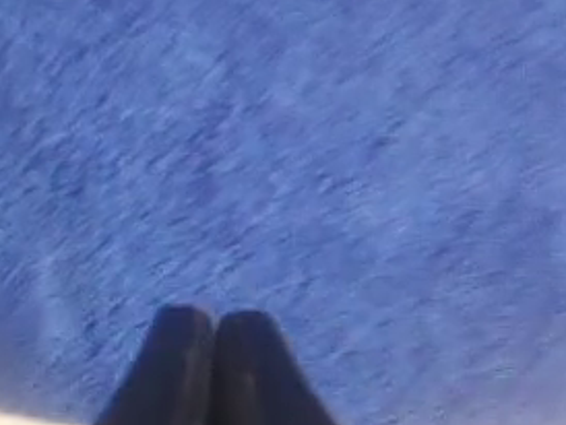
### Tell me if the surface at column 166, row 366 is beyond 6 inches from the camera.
No

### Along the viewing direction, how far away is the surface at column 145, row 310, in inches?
5.9

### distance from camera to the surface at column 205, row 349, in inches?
4.1

